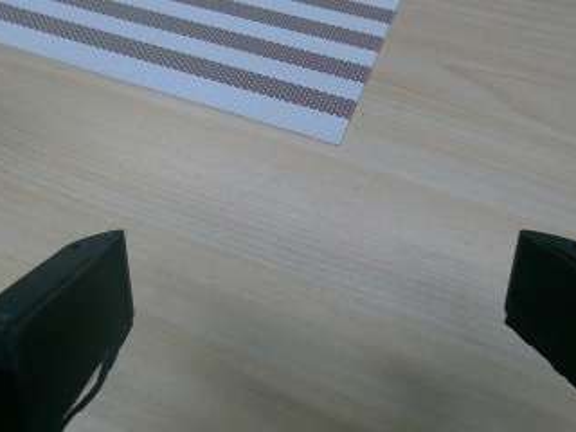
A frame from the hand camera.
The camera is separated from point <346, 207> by 14.4 centimeters.
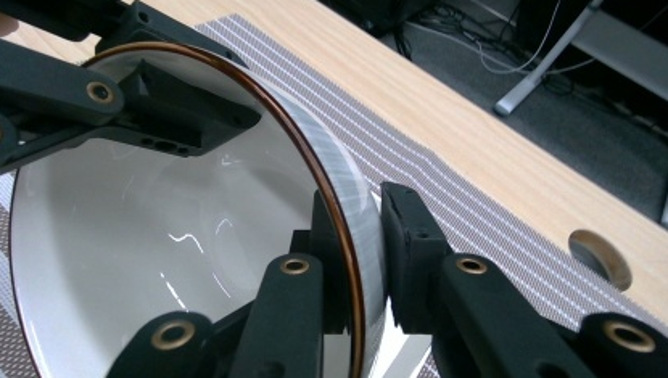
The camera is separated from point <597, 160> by 150.0 centimeters.
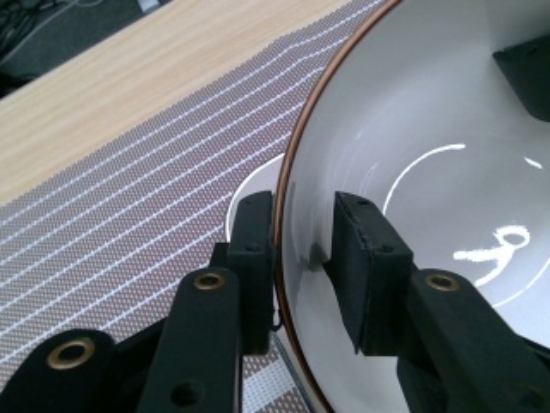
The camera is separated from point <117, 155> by 21.1 centimeters.
